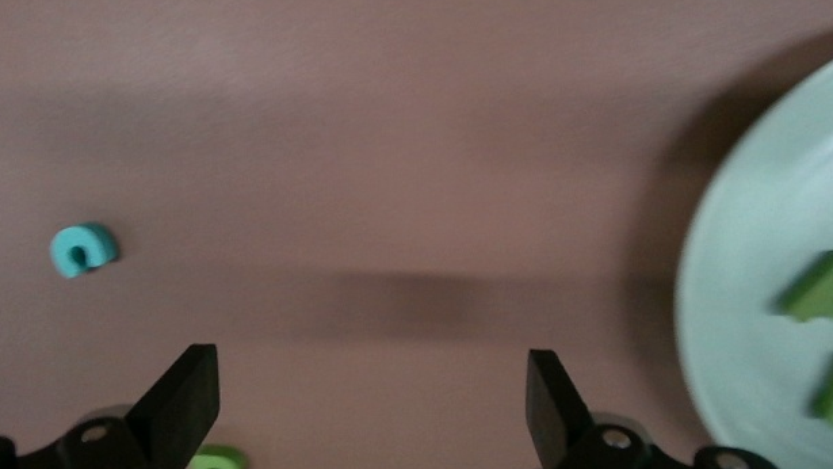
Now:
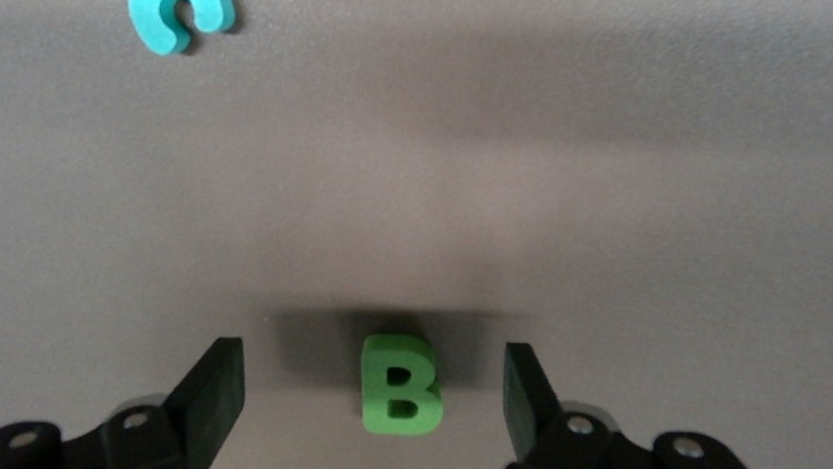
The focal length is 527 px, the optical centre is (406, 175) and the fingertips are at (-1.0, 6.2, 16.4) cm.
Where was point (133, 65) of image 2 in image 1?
[54, 281]
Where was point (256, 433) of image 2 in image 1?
out of view
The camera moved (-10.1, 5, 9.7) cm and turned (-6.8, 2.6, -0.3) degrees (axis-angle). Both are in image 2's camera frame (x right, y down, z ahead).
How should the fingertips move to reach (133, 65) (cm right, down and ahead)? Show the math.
In image 1: (54, 281)
Lens distortion: small
Without the rotation = (54, 281) rotated by (6.8, -2.6, 0.3) degrees = (24, 218)
Parallax in y = 218 - 65 = 153 px
Pixels from centre = 218 - 175 = 43 px
Depth = (focal length · move down - pixels from centre · move ahead) / parallax = (527 · 5 - 43 · 9.7) / 153 = (2635 - 417.1) / 153 = 2217.9 / 153 = 14.5 cm
Right of the camera = (x - centre x) · depth / focal length = (133 - 406) · 14.5 / 527 = -7.5 cm
Down from the camera = (y - centre y) · depth / focal length = (65 - 175) · 14.5 / 527 = -3.0 cm
From the fingertips = (right, down, depth) - fingertips = (-7.5, -3.0, 14.5) - (-1.0, 6.2, 16.4) = (-6.5, -9.2, -1.9) cm
Between the fingers? no
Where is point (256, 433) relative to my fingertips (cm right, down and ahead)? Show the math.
In image 1: out of view, so can't triangulate
Depth ≈ 17.4 cm
Right of the camera = (x - centre x) · depth / focal length = (256 - 406) · 17.4 / 527 = -5.0 cm
Down from the camera = (y - centre y) · depth / focal length = (433 - 175) · 17.4 / 527 = 8.5 cm
From the fingertips = (right, down, depth) - fingertips = (-5.0, 8.5, 17.4) - (-1.0, 6.2, 16.4) = (-4.0, 2.3, 1.0) cm
Between the fingers? no
